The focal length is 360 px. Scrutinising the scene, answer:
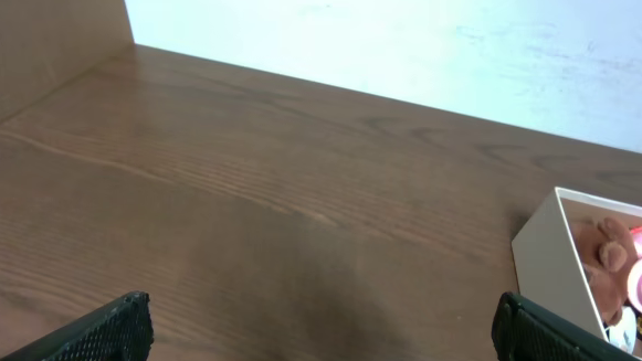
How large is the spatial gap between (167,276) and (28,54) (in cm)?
44.2

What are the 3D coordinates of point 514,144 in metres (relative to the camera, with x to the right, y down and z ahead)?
(0.338, -0.064, 0.629)

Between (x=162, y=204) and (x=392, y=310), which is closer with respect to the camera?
(x=392, y=310)

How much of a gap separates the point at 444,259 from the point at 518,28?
39.6 cm

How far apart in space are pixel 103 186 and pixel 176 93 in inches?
9.46

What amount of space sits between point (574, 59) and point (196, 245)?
24.80 inches

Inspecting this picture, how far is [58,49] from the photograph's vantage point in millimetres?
583

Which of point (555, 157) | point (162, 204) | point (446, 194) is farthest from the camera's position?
point (555, 157)

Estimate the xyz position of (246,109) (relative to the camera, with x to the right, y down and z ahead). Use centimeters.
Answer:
(-12.7, -12.1, 61.6)

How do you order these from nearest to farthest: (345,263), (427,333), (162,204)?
(427,333) → (345,263) → (162,204)

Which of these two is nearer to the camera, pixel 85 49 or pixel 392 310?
pixel 392 310

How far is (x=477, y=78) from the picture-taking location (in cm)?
62.8

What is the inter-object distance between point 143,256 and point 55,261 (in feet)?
0.28

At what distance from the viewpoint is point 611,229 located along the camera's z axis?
0.36m

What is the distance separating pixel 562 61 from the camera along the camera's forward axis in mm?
579

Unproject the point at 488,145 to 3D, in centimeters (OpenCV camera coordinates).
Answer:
(28.8, -6.1, 61.7)

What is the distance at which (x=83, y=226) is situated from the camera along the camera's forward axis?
1.326ft

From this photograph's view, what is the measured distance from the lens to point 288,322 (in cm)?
35.0

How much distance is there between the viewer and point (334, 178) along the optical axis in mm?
513

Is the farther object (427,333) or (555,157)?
(555,157)

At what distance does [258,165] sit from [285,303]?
0.714 ft

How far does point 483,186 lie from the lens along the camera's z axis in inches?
21.15

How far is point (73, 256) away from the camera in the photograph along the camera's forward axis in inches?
14.74
